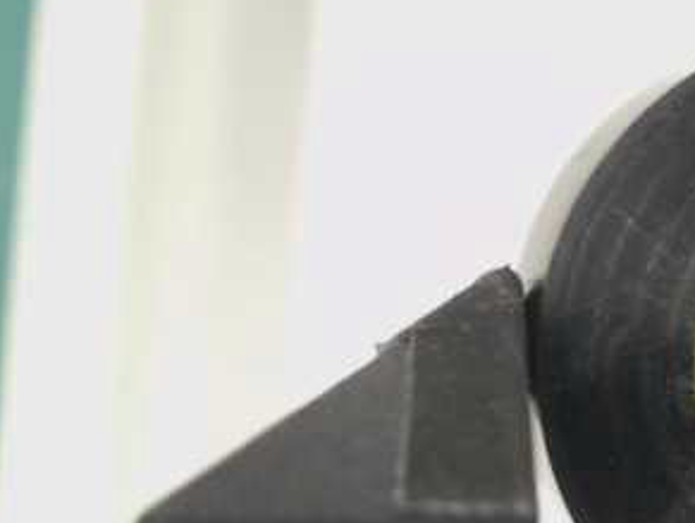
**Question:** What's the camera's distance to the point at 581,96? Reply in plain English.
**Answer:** From the viewpoint of this photo, the point at 581,96 is 10 inches away.

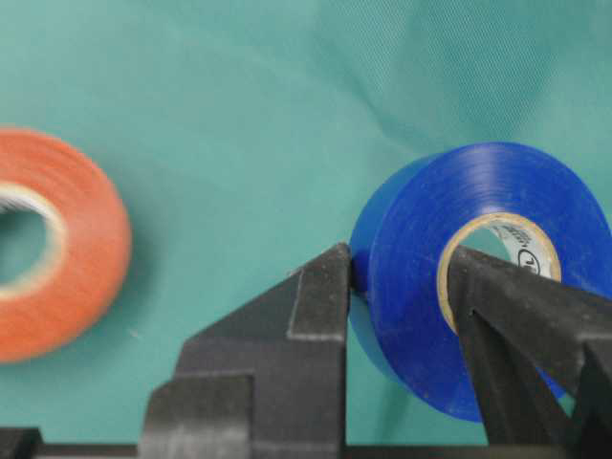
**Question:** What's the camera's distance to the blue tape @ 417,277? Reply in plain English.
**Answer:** From the viewpoint of this photo, the blue tape @ 417,277 is 6 inches away.

